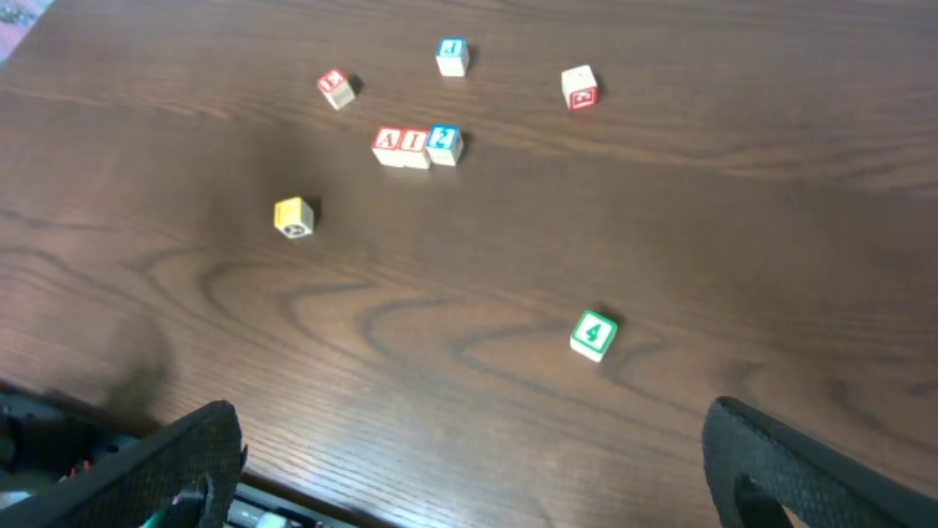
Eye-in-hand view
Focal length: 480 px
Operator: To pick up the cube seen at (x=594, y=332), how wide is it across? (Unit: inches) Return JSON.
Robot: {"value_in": 1.2}
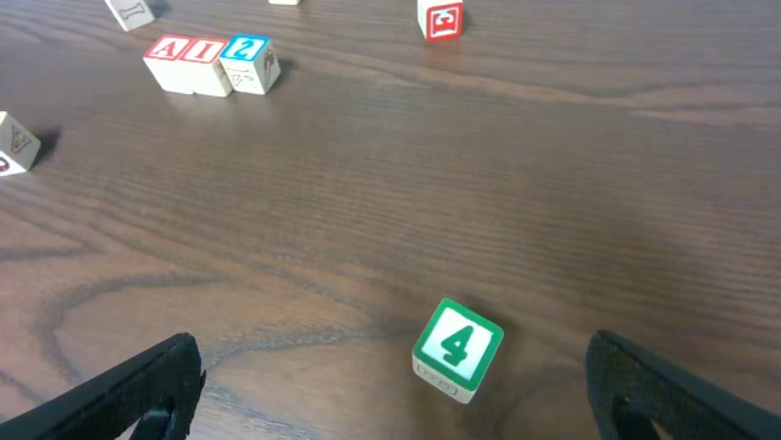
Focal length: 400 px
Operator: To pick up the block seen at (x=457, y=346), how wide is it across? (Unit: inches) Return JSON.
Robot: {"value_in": 1.1}
